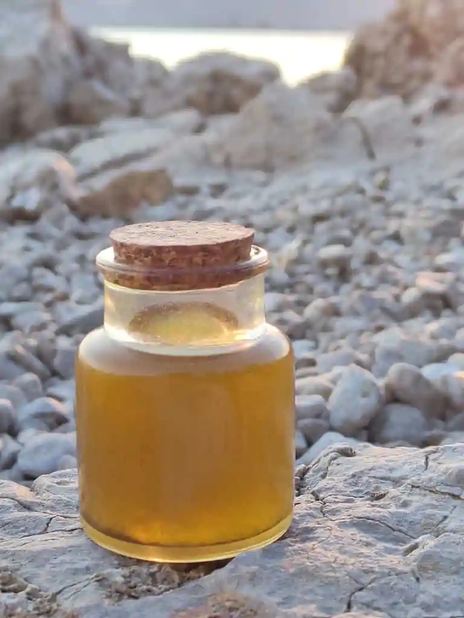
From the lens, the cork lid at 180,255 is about thirty-nine centimetres away.
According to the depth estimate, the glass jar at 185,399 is thirty-nine centimetres from the camera.
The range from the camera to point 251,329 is forty-one centimetres.
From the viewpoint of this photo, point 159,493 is thirty-nine centimetres away.
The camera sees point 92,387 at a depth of forty centimetres.
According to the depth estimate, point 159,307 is forty centimetres from the camera.
